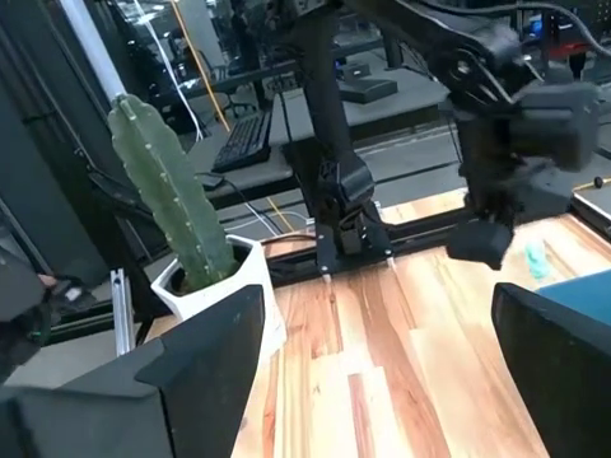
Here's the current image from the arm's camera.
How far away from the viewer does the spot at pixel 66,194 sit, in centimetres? 62
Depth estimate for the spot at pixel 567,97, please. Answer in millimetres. 354
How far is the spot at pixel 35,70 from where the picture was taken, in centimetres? 56
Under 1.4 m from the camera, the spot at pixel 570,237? yes
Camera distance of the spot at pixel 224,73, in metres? 3.57
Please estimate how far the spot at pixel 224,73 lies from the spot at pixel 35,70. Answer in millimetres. 3228
